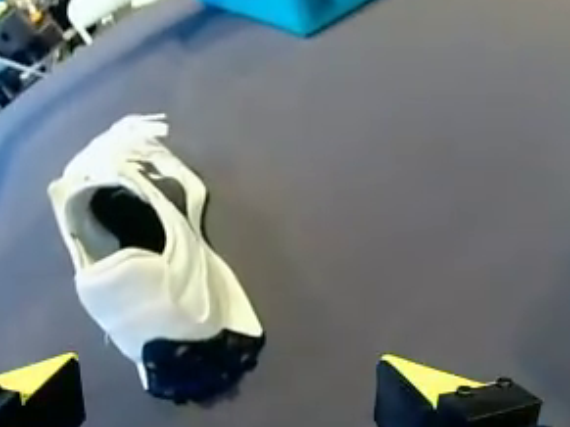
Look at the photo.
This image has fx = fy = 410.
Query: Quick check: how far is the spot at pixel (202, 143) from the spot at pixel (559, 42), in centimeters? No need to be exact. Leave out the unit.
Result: 42
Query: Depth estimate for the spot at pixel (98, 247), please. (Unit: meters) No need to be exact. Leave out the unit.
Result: 0.27
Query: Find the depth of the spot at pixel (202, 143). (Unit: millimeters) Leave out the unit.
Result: 424
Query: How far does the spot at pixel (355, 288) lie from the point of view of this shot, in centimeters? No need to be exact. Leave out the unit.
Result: 27
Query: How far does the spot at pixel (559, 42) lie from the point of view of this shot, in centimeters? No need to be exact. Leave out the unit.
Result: 35
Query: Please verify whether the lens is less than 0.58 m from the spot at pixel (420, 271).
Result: yes
